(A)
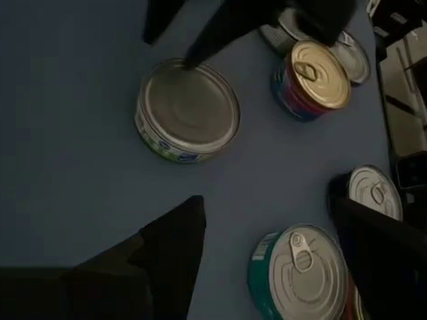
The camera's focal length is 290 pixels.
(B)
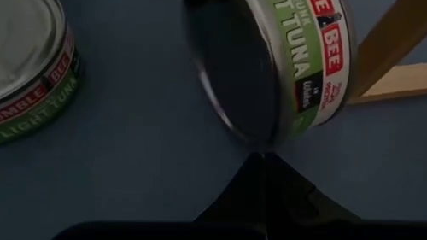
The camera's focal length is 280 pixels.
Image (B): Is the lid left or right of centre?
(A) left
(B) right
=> (A) left
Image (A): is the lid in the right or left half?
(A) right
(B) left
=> (A) right
